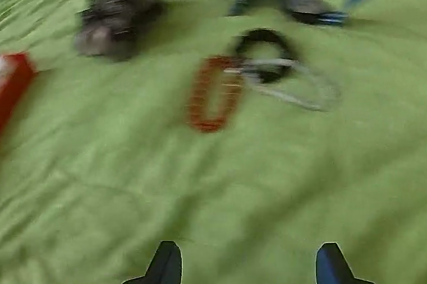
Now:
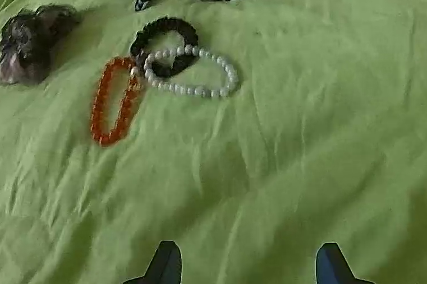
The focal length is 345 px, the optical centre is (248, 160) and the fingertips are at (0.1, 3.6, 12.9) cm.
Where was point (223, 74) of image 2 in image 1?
[322, 91]
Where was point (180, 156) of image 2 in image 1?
[286, 153]
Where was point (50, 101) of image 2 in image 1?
[142, 80]
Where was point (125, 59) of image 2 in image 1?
[224, 57]
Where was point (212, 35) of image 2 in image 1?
[309, 54]
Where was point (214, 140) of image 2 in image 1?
[316, 145]
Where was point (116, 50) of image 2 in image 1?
[213, 47]
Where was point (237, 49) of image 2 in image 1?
[331, 72]
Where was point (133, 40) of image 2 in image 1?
[234, 42]
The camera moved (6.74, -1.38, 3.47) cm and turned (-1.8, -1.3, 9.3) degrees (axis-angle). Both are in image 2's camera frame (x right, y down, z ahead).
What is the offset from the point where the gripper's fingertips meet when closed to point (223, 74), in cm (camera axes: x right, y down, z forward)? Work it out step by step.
In image 1: (322, 91)
Lens distortion: small
Corrected for the turn = (322, 91) rotated by (1.8, 1.3, -9.3) degrees = (318, 67)
Parallax in x = 318 - 223 = 95 px
Pixels from centre = 318 - 248 = 70 px
Depth = (focal length * move right - pixels from centre * move ahead) / parallax = (345 * 6.74 - 70 * 3.47) / 95 = (2325.3 - 242.9) / 95 = 2082.4 / 95 = 21.9 cm
Right of the camera = (x - centre x) * depth / focal length = (223 - 248) * 21.9 / 345 = -1.6 cm
Down from the camera = (y - centre y) * depth / focal length = (74 - 160) * 21.9 / 345 = -5.5 cm
From the fingertips = (right, down, depth) - fingertips = (-1.6, -5.5, 21.9) - (0.1, 3.6, 12.9) = (-1.7, -9.1, 9.0) cm
If I closed now, would that point be between the fingertips? no
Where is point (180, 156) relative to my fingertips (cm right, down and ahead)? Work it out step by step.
In image 1: (286, 153)
Lens distortion: small
Corrected for the turn = (286, 153) rotated by (1.8, 1.3, -9.3) degrees = (291, 135)
Parallax in x = 291 - 180 = 111 px
Pixels from centre = 291 - 248 = 43 px
Depth = (focal length * move right - pixels from centre * move ahead) / parallax = (345 * 6.74 - 43 * 3.47) / 111 = (2325.3 - 149.21) / 111 = 2176.09 / 111 = 19.6 cm
Right of the camera = (x - centre x) * depth / focal length = (180 - 248) * 19.6 / 345 = -3.9 cm
Down from the camera = (y - centre y) * depth / focal length = (156 - 160) * 19.6 / 345 = -0.2 cm
From the fingertips = (right, down, depth) - fingertips = (-3.9, -0.2, 19.6) - (0.1, 3.6, 12.9) = (-4.0, -3.8, 6.7) cm
If I closed now, would that point be between the fingertips? no
